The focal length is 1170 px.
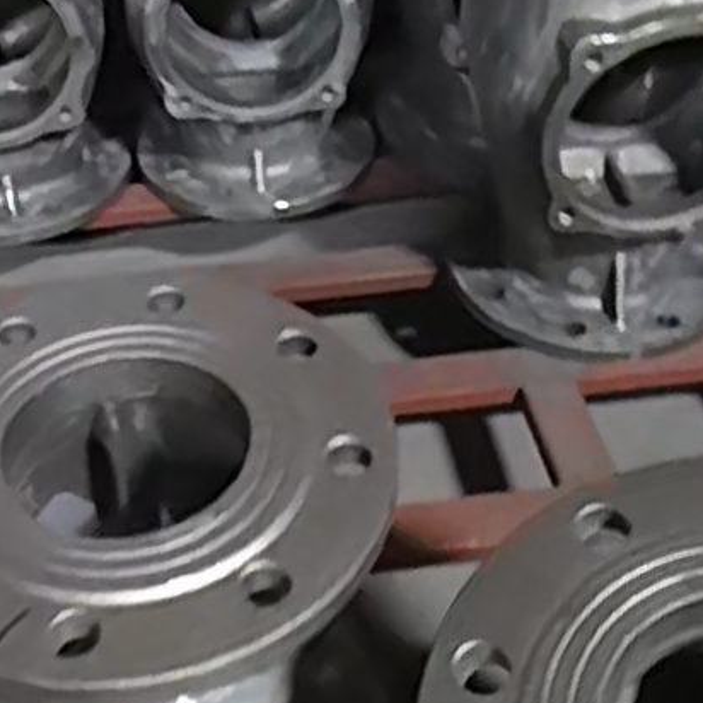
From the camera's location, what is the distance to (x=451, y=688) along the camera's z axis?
0.40 meters

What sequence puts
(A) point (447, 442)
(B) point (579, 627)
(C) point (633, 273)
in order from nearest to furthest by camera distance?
(B) point (579, 627)
(C) point (633, 273)
(A) point (447, 442)

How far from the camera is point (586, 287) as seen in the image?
880 millimetres

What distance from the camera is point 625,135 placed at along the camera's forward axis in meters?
0.86

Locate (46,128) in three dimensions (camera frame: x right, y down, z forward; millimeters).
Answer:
(-244, -179, 920)

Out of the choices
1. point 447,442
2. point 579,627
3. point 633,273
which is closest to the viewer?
point 579,627

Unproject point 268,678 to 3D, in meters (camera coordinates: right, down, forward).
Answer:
(-0.036, 0.139, 0.505)

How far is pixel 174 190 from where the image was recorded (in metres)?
1.01

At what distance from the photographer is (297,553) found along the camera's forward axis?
43.4 cm

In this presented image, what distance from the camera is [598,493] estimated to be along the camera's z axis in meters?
0.44

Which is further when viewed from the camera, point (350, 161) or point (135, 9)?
point (350, 161)

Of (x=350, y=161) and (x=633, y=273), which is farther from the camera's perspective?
(x=350, y=161)

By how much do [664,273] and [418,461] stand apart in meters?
0.24

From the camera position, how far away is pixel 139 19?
0.90 m

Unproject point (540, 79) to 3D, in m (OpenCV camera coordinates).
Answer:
(0.116, -0.169, 0.730)

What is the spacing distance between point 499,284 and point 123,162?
0.37 metres

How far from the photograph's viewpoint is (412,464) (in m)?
0.94

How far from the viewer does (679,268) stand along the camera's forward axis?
913 millimetres

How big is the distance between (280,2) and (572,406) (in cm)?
47.4

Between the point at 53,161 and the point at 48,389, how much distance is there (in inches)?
21.52

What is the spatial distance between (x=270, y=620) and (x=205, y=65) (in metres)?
0.70

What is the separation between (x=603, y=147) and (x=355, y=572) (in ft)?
1.69
